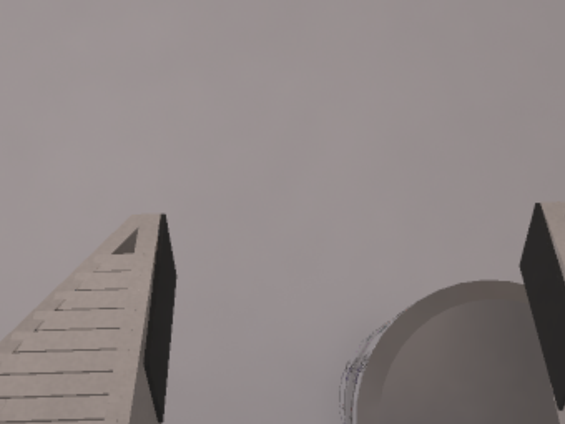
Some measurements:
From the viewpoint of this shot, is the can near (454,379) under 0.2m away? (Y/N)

Y

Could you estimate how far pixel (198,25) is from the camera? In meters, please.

approx. 0.319m

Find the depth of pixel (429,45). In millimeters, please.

approx. 314mm

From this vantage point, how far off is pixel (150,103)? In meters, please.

approx. 0.314m

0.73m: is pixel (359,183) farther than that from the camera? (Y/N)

N

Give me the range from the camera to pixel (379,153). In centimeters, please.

approx. 30.7cm

